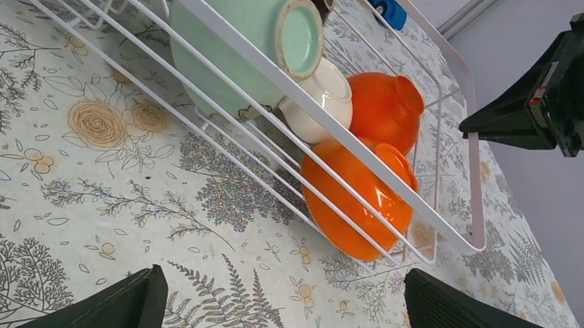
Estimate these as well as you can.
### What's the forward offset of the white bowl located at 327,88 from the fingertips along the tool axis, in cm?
22.1 centimetres from the fingertips.

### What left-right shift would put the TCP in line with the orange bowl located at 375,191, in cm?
6.8 centimetres right.

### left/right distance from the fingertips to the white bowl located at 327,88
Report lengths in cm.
Estimate: 3.4 centimetres right.

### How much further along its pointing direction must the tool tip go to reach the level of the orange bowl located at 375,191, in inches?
Still 5.4 inches.

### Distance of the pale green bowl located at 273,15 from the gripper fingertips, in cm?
That's about 18.2 centimetres.

